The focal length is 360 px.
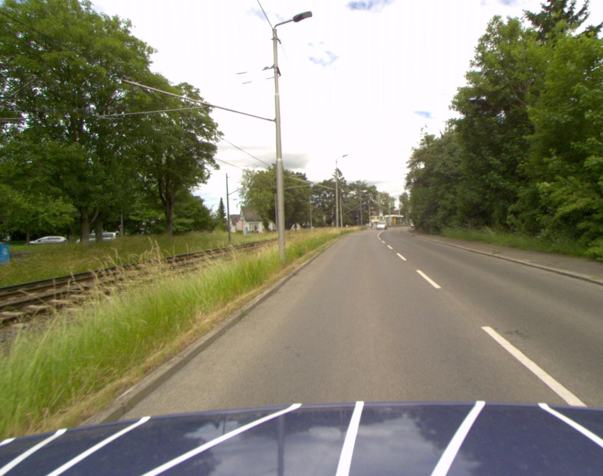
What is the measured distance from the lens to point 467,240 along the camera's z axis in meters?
22.0

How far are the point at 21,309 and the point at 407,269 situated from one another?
34.6ft

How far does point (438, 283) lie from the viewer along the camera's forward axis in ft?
29.1

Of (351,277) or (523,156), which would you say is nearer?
(351,277)

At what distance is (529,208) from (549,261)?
16.2 feet

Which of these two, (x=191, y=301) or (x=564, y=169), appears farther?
(x=564, y=169)

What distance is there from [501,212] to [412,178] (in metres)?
30.2

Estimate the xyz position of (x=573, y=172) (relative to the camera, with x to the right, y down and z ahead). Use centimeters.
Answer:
(979, -235, 1129)

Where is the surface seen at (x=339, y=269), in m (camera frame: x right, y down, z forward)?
(1.41, 1.10, 12.44)

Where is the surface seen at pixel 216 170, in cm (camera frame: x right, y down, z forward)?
(-846, -716, 3917)

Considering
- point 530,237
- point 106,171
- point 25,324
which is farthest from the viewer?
point 106,171

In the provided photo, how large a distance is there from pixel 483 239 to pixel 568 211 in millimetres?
9822

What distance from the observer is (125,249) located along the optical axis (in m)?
28.7

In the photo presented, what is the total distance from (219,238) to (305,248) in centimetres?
2734

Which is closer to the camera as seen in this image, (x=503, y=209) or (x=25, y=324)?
(x=25, y=324)

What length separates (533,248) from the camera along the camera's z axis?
44.9ft

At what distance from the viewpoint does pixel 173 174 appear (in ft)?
116

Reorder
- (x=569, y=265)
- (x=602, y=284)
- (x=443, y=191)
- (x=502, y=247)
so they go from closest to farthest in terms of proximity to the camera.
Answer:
(x=602, y=284)
(x=569, y=265)
(x=502, y=247)
(x=443, y=191)

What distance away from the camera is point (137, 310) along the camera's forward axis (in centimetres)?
570

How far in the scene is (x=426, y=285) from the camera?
880 centimetres

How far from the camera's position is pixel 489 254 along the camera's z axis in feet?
47.6

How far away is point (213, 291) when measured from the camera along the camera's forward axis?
7.32 meters

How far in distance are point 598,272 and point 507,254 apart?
5.61 metres
